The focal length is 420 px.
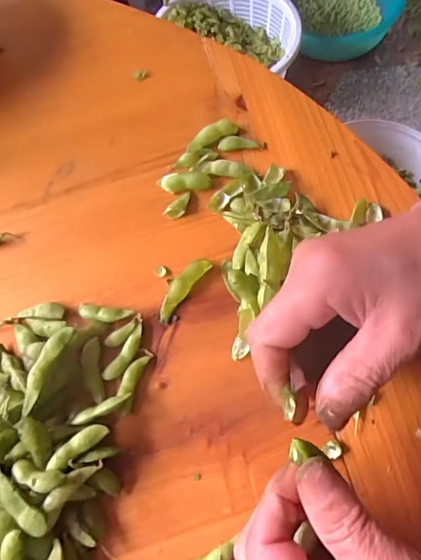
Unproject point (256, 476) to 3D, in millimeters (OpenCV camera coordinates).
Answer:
(29, 111, 257)

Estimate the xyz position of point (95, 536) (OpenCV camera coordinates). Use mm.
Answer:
(-59, 137, 259)

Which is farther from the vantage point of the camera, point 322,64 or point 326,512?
point 322,64

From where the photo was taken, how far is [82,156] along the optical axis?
347mm

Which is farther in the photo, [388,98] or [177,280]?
[388,98]

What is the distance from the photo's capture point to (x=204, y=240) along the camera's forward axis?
0.309 m

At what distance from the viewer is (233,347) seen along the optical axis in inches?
10.94

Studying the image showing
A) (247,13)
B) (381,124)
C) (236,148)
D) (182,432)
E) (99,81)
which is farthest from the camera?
(247,13)

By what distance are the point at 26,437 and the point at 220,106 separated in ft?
0.880

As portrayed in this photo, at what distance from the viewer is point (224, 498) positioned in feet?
0.843

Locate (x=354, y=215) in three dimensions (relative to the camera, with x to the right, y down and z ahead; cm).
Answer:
(10.3, -4.6, 28.6)

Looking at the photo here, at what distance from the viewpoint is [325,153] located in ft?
1.025

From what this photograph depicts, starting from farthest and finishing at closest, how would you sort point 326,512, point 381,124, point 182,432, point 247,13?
1. point 247,13
2. point 381,124
3. point 182,432
4. point 326,512

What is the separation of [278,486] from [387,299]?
96 mm

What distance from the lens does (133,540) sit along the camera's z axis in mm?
261

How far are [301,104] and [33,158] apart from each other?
222mm

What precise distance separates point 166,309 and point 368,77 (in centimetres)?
128.6

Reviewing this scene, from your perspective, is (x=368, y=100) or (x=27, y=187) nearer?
(x=27, y=187)

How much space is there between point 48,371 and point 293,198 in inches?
7.53

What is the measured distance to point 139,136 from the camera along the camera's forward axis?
0.347m

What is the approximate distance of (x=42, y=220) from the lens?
13.20 inches

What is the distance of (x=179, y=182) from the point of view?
12.42 inches

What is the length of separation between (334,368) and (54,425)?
176 mm
